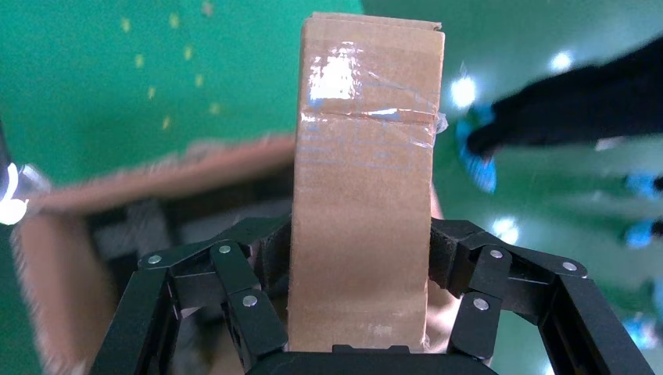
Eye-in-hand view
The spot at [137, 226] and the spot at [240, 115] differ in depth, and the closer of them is the spot at [137, 226].
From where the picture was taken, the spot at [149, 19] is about 52.4 cm away.
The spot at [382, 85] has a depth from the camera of 12.1 cm.
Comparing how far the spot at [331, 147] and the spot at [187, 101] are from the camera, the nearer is the spot at [331, 147].
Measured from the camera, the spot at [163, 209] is 49.5 cm away.
